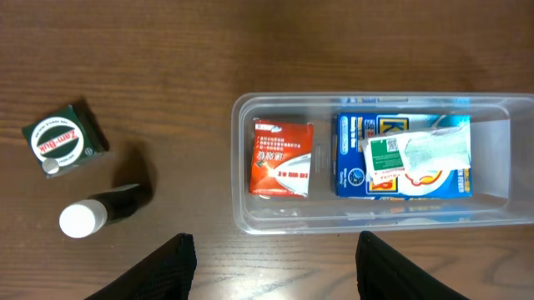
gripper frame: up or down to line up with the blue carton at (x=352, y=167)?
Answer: down
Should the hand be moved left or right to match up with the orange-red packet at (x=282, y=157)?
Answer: right
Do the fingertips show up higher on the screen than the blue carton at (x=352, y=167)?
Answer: no
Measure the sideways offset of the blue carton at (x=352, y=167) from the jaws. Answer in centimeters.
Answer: right by 10.1 cm
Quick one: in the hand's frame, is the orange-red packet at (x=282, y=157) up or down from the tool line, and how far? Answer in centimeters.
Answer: down by 7.1 cm
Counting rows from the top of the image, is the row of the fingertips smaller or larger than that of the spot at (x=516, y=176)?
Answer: larger
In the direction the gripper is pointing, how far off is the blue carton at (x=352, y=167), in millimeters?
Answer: 214 mm
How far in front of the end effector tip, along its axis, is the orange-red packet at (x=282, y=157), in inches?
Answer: 8.1 in
